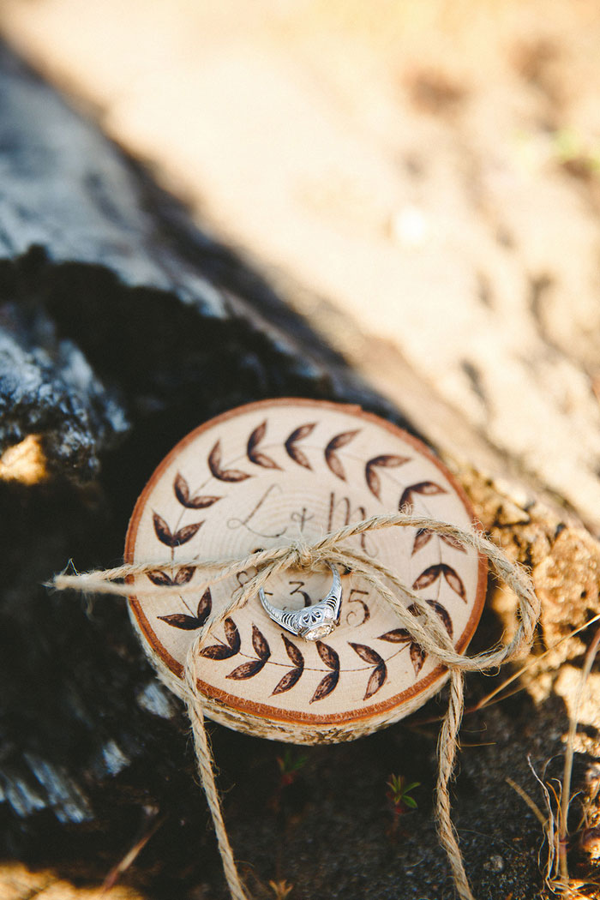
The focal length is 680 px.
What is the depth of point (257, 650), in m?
0.163
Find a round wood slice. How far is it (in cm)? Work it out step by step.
Location: (276, 508)
Edge pixels: (231, 411), (376, 727)
Span in pixels = sqrt((376 - 231)**2 + (727 - 411)**2) = 348 px
Real span ~ 9.0 cm
Distance from the camera = focal length * real span / span in pixels = 680 * 9.0 / 348 = 17.6 cm
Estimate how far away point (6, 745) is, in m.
0.179
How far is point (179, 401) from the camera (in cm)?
22.2
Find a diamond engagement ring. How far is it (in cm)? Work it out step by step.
Location: (310, 615)
Edge pixels: (273, 621), (341, 603)
Span in pixels = sqrt((341 - 273)**2 + (621 - 603)**2) = 70 px
Real span ~ 1.7 cm
Distance from the camera = focal length * real span / span in pixels = 680 * 1.7 / 70 = 16.5 cm
